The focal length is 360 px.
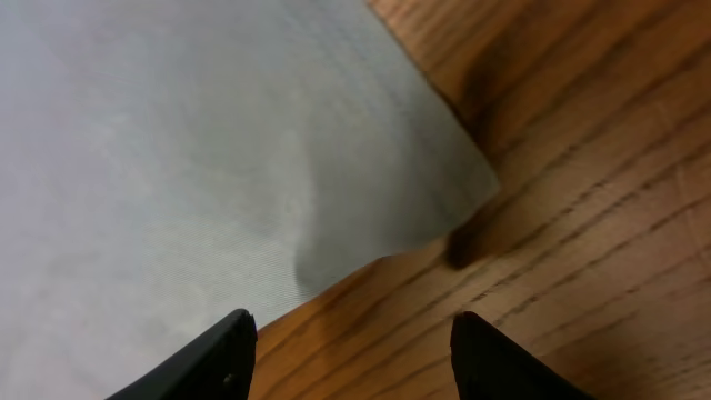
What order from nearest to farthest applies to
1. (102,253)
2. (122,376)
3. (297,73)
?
(297,73), (102,253), (122,376)

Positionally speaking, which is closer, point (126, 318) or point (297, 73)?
point (297, 73)

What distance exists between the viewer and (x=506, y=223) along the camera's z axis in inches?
4.01

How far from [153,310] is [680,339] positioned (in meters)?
0.184

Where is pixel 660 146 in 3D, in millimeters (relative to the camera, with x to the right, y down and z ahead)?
(74, -13, 86)

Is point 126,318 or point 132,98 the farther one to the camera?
point 126,318

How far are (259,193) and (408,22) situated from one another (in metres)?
0.067

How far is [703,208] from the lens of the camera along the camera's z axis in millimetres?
89

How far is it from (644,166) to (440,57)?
0.188 feet

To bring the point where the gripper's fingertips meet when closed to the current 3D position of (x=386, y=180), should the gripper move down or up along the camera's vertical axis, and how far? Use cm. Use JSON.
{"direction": "up", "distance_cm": 4.0}

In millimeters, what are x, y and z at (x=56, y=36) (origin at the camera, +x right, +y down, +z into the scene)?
(-92, -51, 111)

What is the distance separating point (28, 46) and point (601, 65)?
16.6 cm

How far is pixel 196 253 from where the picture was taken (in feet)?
0.435

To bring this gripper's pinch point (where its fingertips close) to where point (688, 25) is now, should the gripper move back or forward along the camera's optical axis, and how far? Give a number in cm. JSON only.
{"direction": "back", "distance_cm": 1.9}

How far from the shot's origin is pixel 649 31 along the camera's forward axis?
78 mm

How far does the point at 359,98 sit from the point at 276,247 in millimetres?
58

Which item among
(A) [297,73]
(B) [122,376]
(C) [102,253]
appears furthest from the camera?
(B) [122,376]

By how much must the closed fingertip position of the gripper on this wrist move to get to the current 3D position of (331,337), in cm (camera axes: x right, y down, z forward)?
(-0.7, 1.6, 3.8)

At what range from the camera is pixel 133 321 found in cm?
15.6

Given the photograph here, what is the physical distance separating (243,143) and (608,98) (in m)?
0.098

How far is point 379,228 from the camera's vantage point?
111 millimetres

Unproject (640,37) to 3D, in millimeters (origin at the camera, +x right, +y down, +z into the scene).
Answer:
(64, -36, 79)

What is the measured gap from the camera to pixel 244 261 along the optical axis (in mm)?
129

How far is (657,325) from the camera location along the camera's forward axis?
0.337ft

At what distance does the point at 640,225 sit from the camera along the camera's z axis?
0.306 ft

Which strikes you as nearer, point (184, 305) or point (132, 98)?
point (132, 98)

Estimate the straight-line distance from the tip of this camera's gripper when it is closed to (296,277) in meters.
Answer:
0.037
